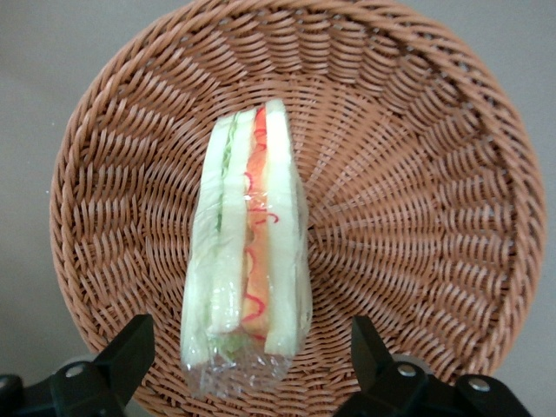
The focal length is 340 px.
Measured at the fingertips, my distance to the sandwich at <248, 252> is 0.037m.
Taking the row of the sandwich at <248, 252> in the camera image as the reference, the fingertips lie below it.
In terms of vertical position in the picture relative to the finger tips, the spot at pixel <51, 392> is further down.
